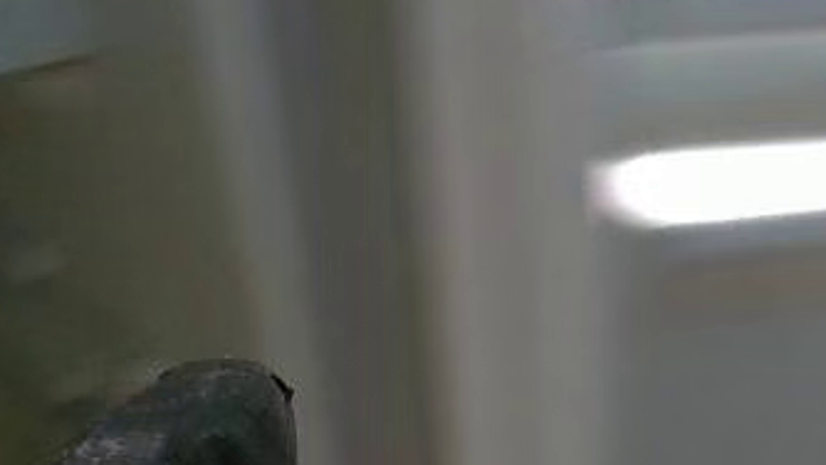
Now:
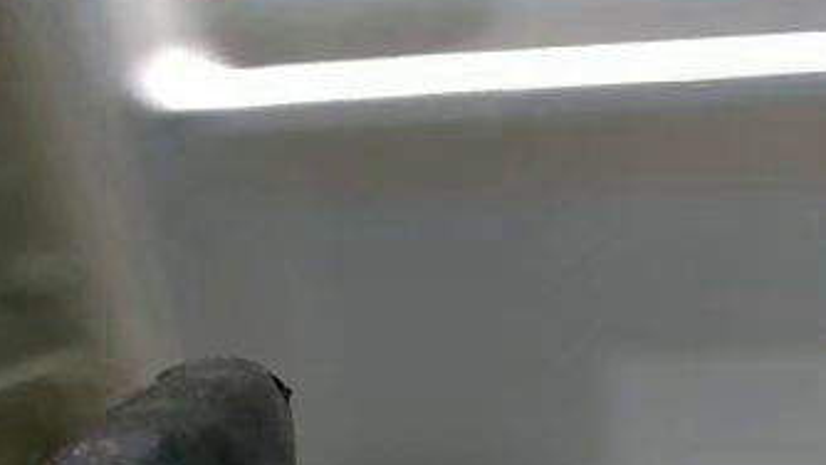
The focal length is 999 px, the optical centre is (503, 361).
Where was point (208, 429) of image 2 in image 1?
on the gripper
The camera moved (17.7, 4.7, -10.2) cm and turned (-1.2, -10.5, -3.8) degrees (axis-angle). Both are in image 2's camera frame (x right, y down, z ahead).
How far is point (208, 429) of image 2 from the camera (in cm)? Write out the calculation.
Same point in image 1: it moves with the camera, so can't triangulate
Estimated depth ≈ 8.0 cm
